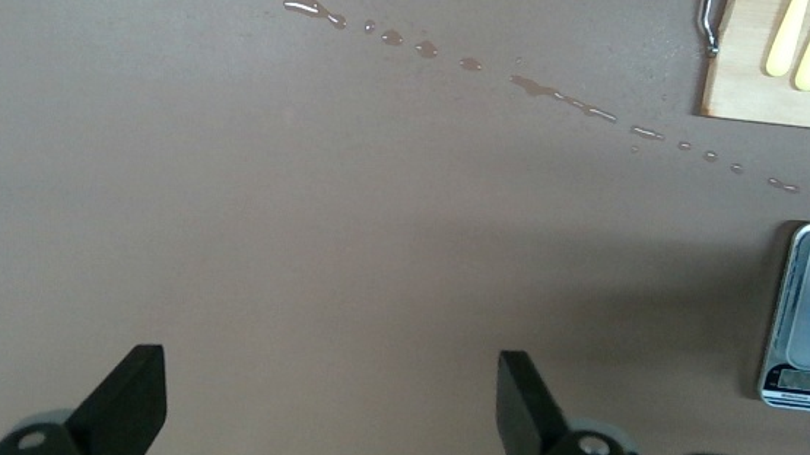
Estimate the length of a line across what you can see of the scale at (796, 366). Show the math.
True size: about 19.2 cm
Opposite edges: (795, 232), (795, 409)
Size in the image = 409 - 232 = 177 px
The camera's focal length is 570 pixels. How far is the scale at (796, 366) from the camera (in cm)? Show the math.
Depth = focal length * true size / size in the image = 570 * 19.2 / 177 = 61.8 cm
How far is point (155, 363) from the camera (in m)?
0.143
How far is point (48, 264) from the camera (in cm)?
62.4
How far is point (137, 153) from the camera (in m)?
0.601
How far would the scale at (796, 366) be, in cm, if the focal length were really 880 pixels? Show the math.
Depth = focal length * true size / size in the image = 880 * 19.2 / 177 = 95.5 cm
